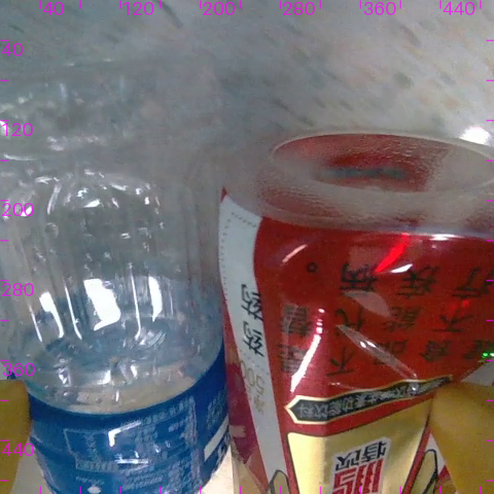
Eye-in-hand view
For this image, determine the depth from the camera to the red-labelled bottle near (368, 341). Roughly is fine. 8 cm
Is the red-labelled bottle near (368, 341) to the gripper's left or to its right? right
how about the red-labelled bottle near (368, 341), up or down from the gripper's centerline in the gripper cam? up
